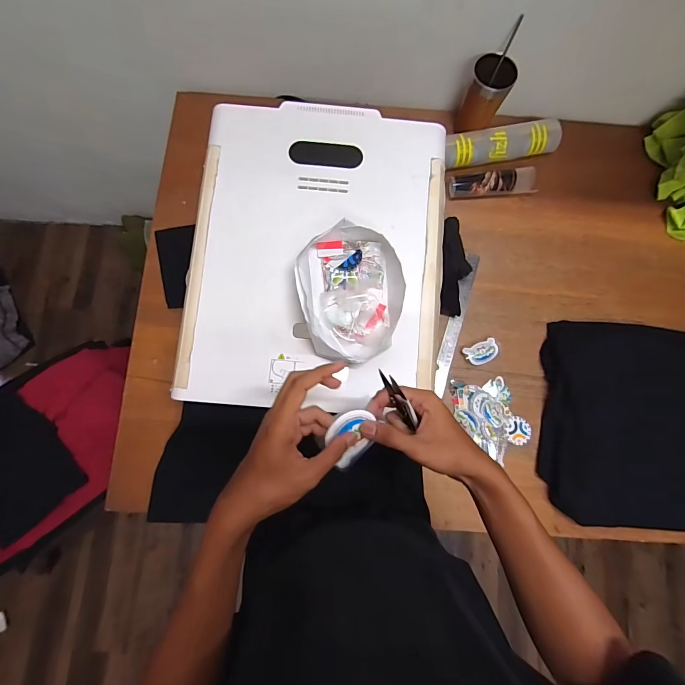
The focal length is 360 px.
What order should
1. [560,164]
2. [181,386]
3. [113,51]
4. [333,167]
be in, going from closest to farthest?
[181,386] → [333,167] → [560,164] → [113,51]

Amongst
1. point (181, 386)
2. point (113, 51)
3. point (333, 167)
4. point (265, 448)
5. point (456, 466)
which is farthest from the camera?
point (113, 51)

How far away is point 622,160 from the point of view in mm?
798

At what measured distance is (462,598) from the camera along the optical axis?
0.36 m

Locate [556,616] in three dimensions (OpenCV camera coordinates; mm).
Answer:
(208, 267, 349)

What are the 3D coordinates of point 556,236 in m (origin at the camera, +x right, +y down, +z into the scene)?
(0.461, -0.228, 0.771)

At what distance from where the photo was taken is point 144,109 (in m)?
1.67

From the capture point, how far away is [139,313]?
2.326 ft

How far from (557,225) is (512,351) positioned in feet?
0.98

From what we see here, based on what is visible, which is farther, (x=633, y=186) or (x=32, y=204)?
(x=32, y=204)

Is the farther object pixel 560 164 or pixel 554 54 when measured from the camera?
pixel 560 164

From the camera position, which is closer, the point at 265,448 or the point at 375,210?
the point at 265,448

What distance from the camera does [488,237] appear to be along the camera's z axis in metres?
0.78

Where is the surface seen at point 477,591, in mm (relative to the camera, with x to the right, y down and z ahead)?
(159, 293, 423)

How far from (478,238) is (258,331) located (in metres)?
0.52

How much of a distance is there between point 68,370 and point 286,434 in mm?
793

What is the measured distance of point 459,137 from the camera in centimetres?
74.2

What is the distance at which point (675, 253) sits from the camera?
0.78 m

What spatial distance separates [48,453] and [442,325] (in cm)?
95.6

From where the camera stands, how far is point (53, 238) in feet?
5.09

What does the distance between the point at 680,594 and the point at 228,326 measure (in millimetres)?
2033

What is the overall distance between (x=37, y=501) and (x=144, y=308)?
0.55m

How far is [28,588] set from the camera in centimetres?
134.2
